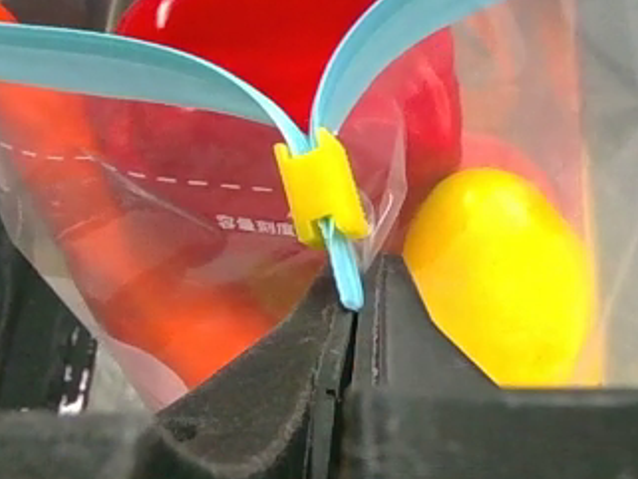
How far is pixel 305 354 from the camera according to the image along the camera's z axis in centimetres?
9.9

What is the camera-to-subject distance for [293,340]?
10.4 cm

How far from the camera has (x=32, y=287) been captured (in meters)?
0.482

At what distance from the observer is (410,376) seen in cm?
9.0

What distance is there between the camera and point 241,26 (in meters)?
0.197

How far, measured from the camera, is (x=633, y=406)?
0.111 ft

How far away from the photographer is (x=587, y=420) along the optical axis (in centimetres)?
3.4

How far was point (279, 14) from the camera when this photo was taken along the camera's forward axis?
0.647 ft

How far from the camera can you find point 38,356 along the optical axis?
1.525 ft
